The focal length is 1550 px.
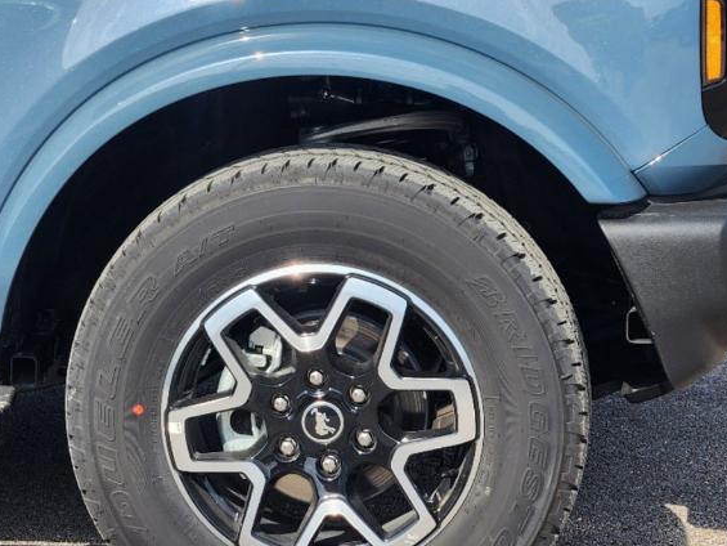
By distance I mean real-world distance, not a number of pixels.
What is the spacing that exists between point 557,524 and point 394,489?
0.44 metres

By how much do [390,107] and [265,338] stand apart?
0.58 metres

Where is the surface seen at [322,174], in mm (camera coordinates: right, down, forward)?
(-75, -179, 2831)

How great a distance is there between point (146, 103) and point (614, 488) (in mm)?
1619

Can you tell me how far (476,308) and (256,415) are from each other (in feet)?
1.49

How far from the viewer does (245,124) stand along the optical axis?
3279 millimetres

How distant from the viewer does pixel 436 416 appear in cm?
296

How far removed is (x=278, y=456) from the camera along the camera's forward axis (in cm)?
288

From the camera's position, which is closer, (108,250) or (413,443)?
(413,443)

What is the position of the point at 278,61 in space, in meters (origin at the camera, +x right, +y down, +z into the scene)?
(-0.15, -0.38, 2.77)

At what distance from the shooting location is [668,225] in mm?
2845

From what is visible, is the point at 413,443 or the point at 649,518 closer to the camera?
the point at 413,443

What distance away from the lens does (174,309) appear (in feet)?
9.33

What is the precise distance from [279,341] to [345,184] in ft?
1.04

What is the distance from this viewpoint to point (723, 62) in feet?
9.31

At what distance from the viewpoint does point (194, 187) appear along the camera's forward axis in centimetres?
287

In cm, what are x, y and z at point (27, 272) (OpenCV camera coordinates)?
(-66, 0, 304)

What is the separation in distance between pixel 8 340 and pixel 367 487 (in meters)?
0.77

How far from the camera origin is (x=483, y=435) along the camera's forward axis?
2.86m

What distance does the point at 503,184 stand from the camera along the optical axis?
3277mm

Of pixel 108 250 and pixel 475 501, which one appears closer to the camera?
pixel 475 501
